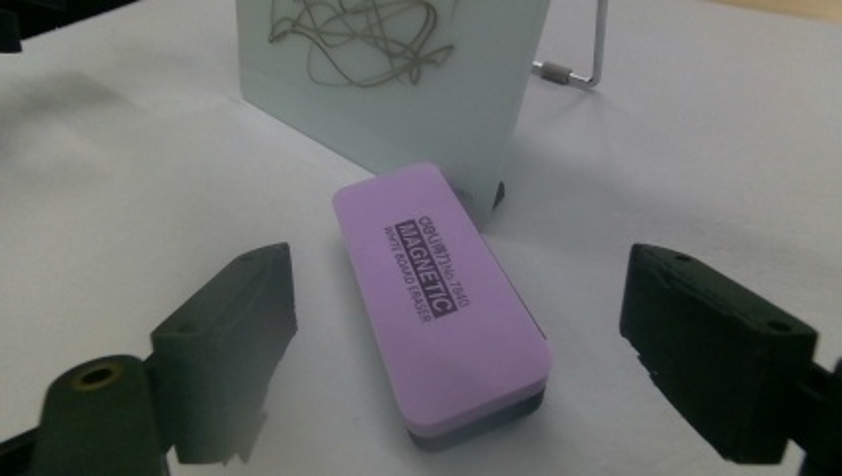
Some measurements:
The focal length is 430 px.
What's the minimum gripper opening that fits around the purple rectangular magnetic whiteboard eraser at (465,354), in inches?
1.9 in.
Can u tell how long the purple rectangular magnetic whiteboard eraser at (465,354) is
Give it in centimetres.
10.9 cm.
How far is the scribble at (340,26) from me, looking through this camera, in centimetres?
21.8 cm.
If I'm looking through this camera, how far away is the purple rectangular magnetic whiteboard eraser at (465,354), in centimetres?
13.5 cm.
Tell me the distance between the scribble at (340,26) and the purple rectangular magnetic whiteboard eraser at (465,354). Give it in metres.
0.175 m.
